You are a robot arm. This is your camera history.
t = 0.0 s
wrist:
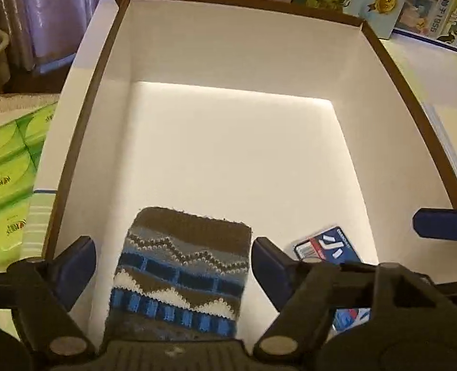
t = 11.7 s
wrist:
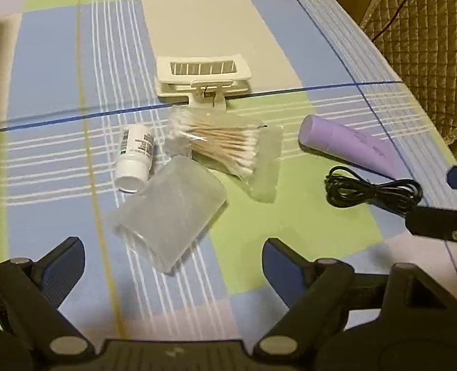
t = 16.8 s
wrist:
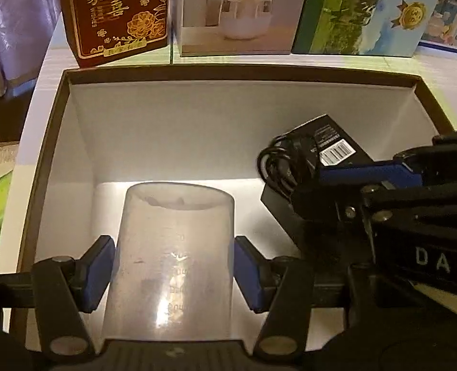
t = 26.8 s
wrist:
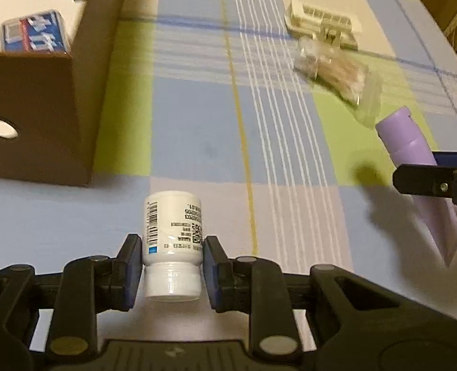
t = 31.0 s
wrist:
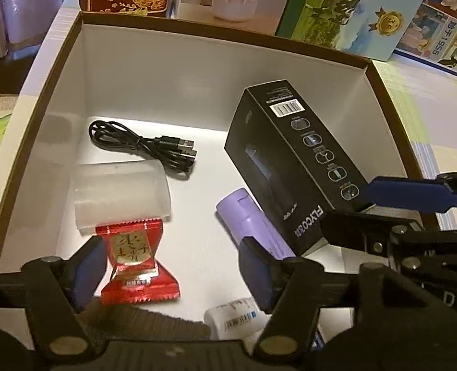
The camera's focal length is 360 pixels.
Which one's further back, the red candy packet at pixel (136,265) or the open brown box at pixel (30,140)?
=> The red candy packet.
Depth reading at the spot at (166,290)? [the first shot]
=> About 9.3 inches.
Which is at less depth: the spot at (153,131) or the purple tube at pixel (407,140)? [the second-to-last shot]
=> The purple tube at pixel (407,140).
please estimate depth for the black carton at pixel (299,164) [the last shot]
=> About 9.9 inches.
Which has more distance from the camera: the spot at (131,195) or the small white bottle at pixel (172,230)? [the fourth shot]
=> The spot at (131,195).
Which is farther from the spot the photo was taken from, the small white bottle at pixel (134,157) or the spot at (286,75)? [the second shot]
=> The spot at (286,75).
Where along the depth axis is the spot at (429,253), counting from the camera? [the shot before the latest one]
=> About 10.8 inches.
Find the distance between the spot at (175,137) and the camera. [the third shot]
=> About 9.6 inches.
